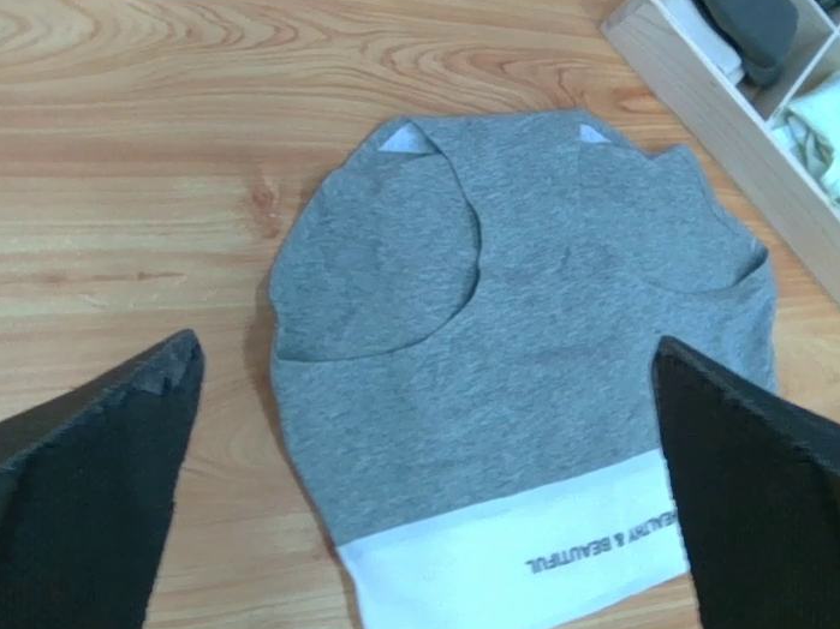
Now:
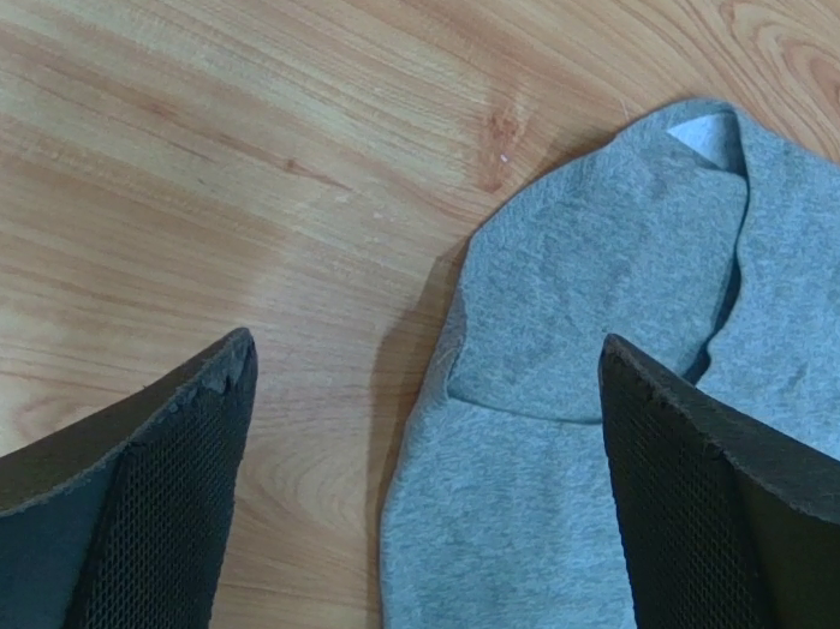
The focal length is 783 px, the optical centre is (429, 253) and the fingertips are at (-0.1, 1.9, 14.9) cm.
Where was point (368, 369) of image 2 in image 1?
[241, 368]
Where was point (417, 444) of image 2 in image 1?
[280, 395]
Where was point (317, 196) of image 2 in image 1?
[165, 285]
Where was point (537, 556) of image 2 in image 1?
[417, 441]
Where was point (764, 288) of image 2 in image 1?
[503, 211]
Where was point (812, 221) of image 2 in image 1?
[510, 155]
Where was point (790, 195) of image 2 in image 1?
[482, 148]
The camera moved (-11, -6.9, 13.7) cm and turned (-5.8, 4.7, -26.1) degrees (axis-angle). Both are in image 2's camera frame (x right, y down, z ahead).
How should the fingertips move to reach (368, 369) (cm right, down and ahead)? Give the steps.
Same point in image 1: (241, 368)
Lens distortion: small
With the camera's turn undone = (241, 368) rotated by (5.8, -4.7, 26.1) degrees = (160, 182)
Shift in x = 160 - 368 = -208 px
Pixels from centre = 160 - 429 = -269 px
Depth = (focal length * move right - pixels from centre * move ahead) / shift = (783 * (-11) - (-269) * 13.7) / (-208) = (-8613 - (-3685.3)) / (-208) = -4927.7 / (-208) = 23.7 cm
Right of the camera = (x - centre x) * depth / focal length = (368 - 429) * 23.7 / 783 = -1.8 cm
Down from the camera = (y - centre y) * depth / focal length = (369 - 253) * 23.7 / 783 = 3.5 cm
Offset = (right, down, depth) - fingertips = (-1.8, 3.5, 23.7) - (-0.1, 1.9, 14.9) = (-1.7, 1.6, 8.8) cm
Between the fingers? no
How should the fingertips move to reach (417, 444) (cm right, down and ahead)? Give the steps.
Same point in image 1: (280, 395)
Lens distortion: small
With the camera's turn undone = (280, 395) rotated by (5.8, -4.7, 26.1) degrees = (185, 224)
Shift in x = 185 - 417 = -232 px
Pixels from centre = 185 - 429 = -244 px
Depth = (focal length * move right - pixels from centre * move ahead) / shift = (783 * (-11) - (-244) * 13.7) / (-232) = (-8613 - (-3342.8)) / (-232) = -5270.2 / (-232) = 22.7 cm
Right of the camera = (x - centre x) * depth / focal length = (417 - 429) * 22.7 / 783 = -0.3 cm
Down from the camera = (y - centre y) * depth / focal length = (444 - 253) * 22.7 / 783 = 5.5 cm
Offset = (right, down, depth) - fingertips = (-0.3, 5.5, 22.7) - (-0.1, 1.9, 14.9) = (-0.2, 3.6, 7.8) cm
Between the fingers? no
